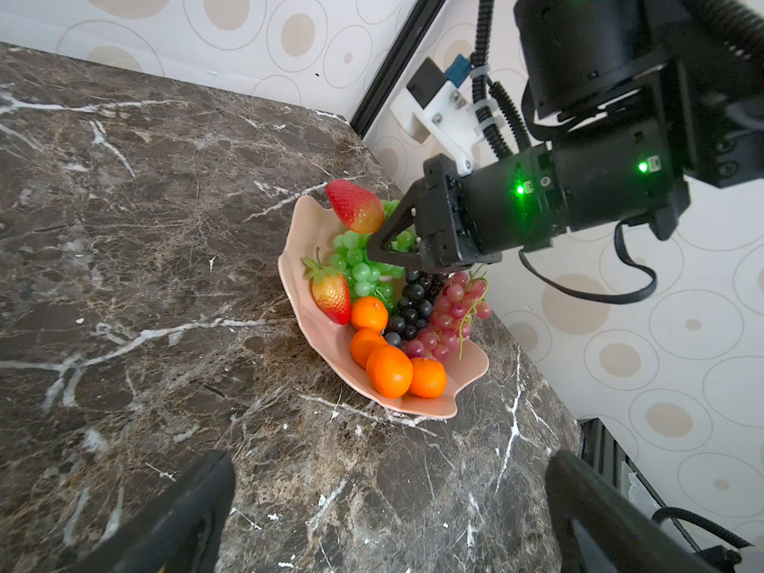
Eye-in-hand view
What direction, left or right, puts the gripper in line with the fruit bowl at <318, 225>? Left
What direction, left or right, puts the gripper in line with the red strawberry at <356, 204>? Left
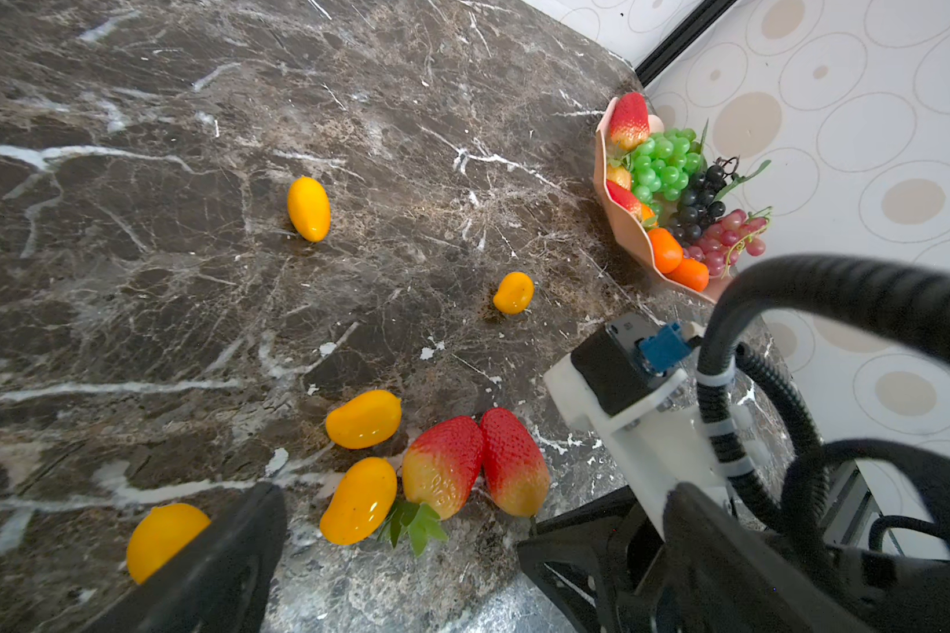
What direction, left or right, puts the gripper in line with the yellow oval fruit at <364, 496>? Left
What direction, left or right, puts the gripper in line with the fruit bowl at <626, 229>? Right
